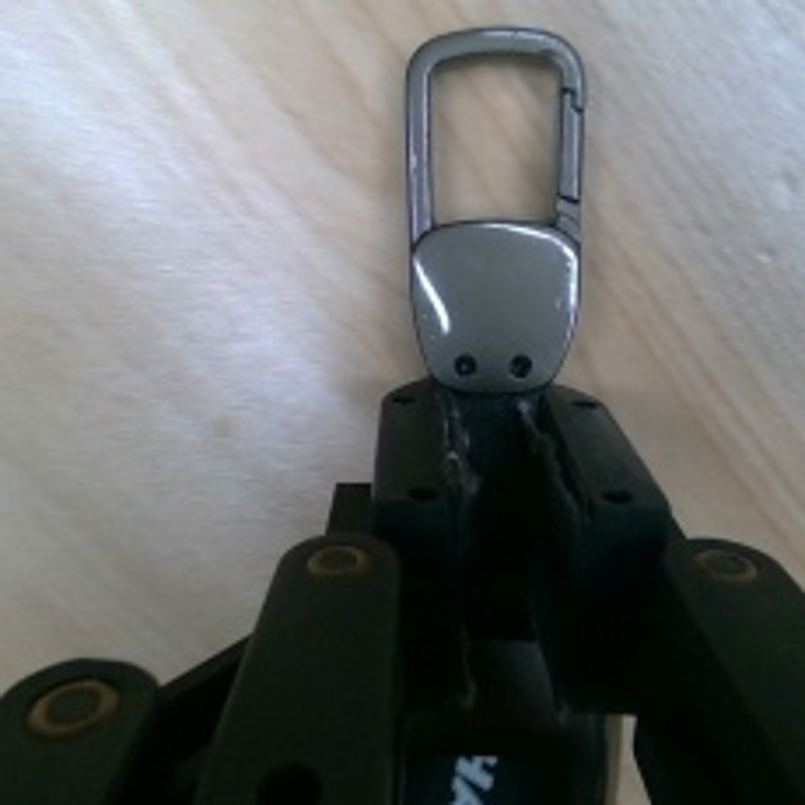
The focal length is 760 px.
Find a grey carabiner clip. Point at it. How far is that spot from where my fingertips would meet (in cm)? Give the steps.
Where the fingertips would meet: at (485, 478), depth ≈ 11.2 cm
Grey carabiner clip: at (495, 267), depth ≈ 8.0 cm
Ahead = object depth − fingertip depth = 8.0 − 11.2 = -3.2 cm
Right of the fingertips ≈ -0.1 cm
Down from the fingertips ≈ -2.5 cm
Straight-line distance = √(ahead² + right² + down²) = √((-3.2)² + (-0.1)² + (-2.5)²) = 4.1 cm
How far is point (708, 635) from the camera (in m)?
0.063
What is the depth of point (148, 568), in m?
0.117
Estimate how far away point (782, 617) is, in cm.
6.5
